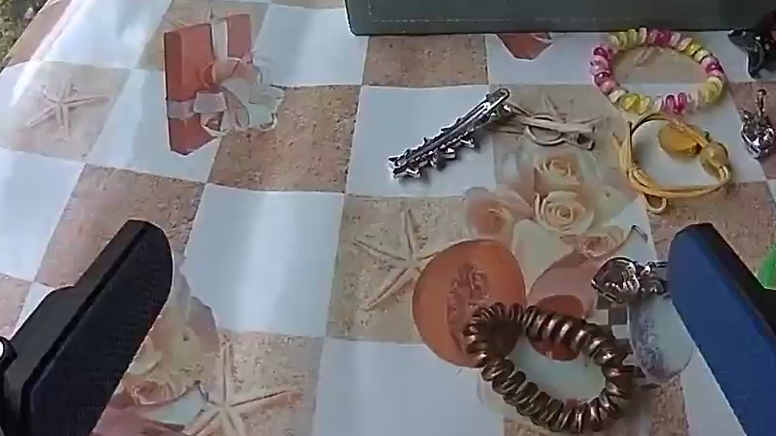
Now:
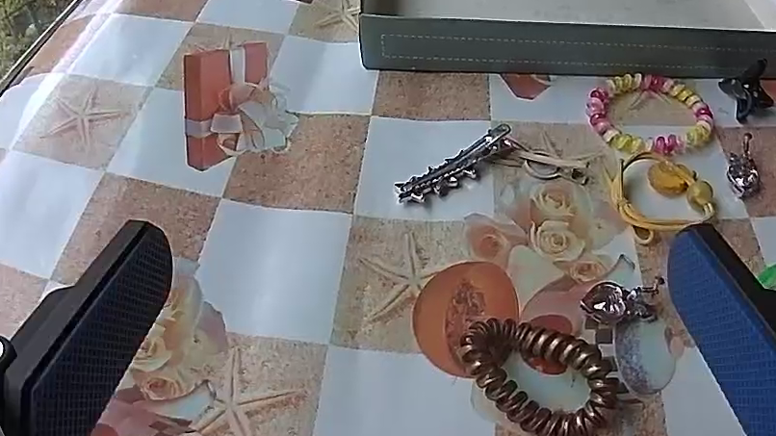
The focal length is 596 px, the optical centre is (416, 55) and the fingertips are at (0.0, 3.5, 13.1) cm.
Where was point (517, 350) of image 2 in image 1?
[525, 336]
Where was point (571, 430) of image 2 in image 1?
[585, 422]
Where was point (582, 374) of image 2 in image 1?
[595, 362]
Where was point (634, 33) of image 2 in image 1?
out of view
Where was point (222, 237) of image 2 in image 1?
[208, 225]
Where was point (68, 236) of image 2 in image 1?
[51, 234]
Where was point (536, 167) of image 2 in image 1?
[539, 134]
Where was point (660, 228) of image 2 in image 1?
[673, 196]
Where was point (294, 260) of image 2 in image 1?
[284, 246]
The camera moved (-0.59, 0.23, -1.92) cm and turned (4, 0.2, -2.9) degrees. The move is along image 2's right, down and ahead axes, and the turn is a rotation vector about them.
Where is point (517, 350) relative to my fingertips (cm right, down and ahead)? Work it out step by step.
Match in image 1: (525, 336)
Lens distortion: too large to triangulate
Depth by eye ≈ 20.4 cm
Right of the camera ≈ 3.8 cm
Down from the camera ≈ 11.2 cm
From the fingertips = (right, down, depth) − fingertips = (3.8, 11.2, 20.4) − (0.0, 3.5, 13.1) = (3.8, 7.7, 7.3) cm
Would closing now pinch that exact spot? no
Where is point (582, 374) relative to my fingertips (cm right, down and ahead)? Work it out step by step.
Match in image 1: (595, 362)
Lens distortion: too large to triangulate
Depth by eye ≈ 18.4 cm
Right of the camera ≈ 5.9 cm
Down from the camera ≈ 11.4 cm
From the fingertips = (right, down, depth) − fingertips = (5.9, 11.4, 18.4) − (0.0, 3.5, 13.1) = (5.9, 7.9, 5.3) cm
Would closing now pinch that exact spot? no
